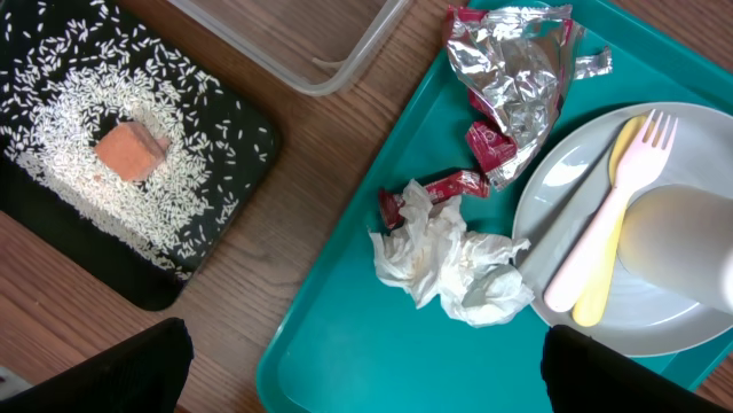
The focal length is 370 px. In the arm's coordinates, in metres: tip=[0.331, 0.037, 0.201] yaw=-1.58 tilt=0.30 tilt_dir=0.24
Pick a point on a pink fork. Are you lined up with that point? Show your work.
Pink fork: pixel (645, 158)
Going straight down, the gripper lands at: (385, 212)
Offset right in the image ≈ 0.177 m
Offset up in the image ≈ 0.042 m
Image right, in the arm's axes = (cos(yaw), sin(yaw)) = (cos(-1.58), sin(-1.58)) = (-0.009, -1.000)
Image up, in the arm's axes = (-sin(yaw), cos(yaw)) = (1.000, -0.009)
Move = offset right × image right + offset up × image up = 0.177 × (-0.009, -1.000) + 0.042 × (1.000, -0.009) = (0.040, -0.177) m
Goal = tip + move = (0.331, 0.037) + (0.040, -0.177) = (0.371, -0.140) m
Length of the move = √(0.040² + (-0.177)²) = 0.181 m
Lined up (within 0.02 m)? 0.181 ≥ 0.02, so no
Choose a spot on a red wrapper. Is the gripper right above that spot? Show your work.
Red wrapper: pixel (493, 147)
Going straight down, the gripper lands at: (385, 212)
Offset right in the image ≈ 0.072 m
Offset up in the image ≈ 0.048 m
Image right, in the arm's axes = (cos(yaw), sin(yaw)) = (cos(-1.58), sin(-1.58)) = (-0.009, -1.000)
Image up, in the arm's axes = (-sin(yaw), cos(yaw)) = (1.000, -0.009)
Move = offset right × image right + offset up × image up = 0.072 × (-0.009, -1.000) + 0.048 × (1.000, -0.009) = (0.047, -0.072) m
Goal = tip + move = (0.331, 0.037) + (0.047, -0.072) = (0.378, -0.035) m
Length of the move = √(0.047² + (-0.072)²) = 0.086 m
Lined up (within 0.02 m)? 0.086 ≥ 0.02, so no
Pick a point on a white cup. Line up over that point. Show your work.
White cup: pixel (676, 241)
Going straight down, the gripper lands at: (385, 212)
Offset right in the image ≈ 0.182 m
Offset up in the image ≈ -0.008 m
Image right, in the arm's axes = (cos(yaw), sin(yaw)) = (cos(-1.58), sin(-1.58)) = (-0.009, -1.000)
Image up, in the arm's axes = (-sin(yaw), cos(yaw)) = (1.000, -0.009)
Move = offset right × image right + offset up × image up = 0.182 × (-0.009, -1.000) + (-0.008) × (1.000, -0.009) = (-0.010, -0.182) m
Goal = tip + move = (0.331, 0.037) + (-0.010, -0.182) = (0.321, -0.145) m
Length of the move = √((-0.010)² + (-0.182)²) = 0.182 m
Lined up before the move (within 0.02 m)? 0.182 ≥ 0.02, so no
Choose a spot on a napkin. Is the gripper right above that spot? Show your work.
Napkin: pixel (436, 259)
Going straight down, the gripper lands at: (385, 212)
Offset right in the image ≈ 0.036 m
Offset up in the image ≈ -0.027 m
Image right, in the arm's axes = (cos(yaw), sin(yaw)) = (cos(-1.58), sin(-1.58)) = (-0.009, -1.000)
Image up, in the arm's axes = (-sin(yaw), cos(yaw)) = (1.000, -0.009)
Move = offset right × image right + offset up × image up = 0.036 × (-0.009, -1.000) + (-0.027) × (1.000, -0.009) = (-0.027, -0.036) m
Goal = tip + move = (0.331, 0.037) + (-0.027, -0.036) = (0.304, 0.001) m
Length of the move = √((-0.027)² + (-0.036)²) = 0.045 m
Lined up (within 0.02 m)? 0.045 ≥ 0.02, so no
